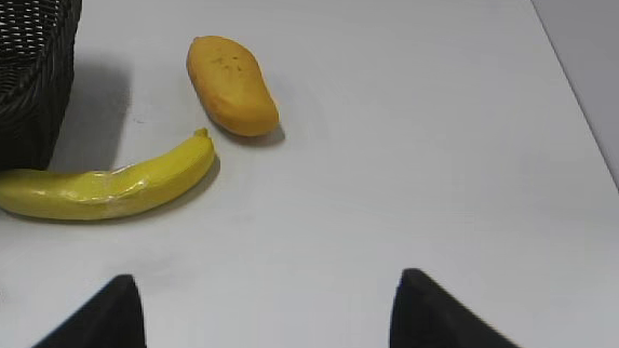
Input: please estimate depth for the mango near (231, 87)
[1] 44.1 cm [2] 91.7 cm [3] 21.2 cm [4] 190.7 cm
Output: 1
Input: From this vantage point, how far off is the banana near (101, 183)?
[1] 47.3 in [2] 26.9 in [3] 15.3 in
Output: 3
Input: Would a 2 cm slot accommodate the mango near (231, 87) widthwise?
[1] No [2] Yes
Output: 1
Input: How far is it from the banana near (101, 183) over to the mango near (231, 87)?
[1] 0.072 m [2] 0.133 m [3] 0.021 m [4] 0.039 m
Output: 2
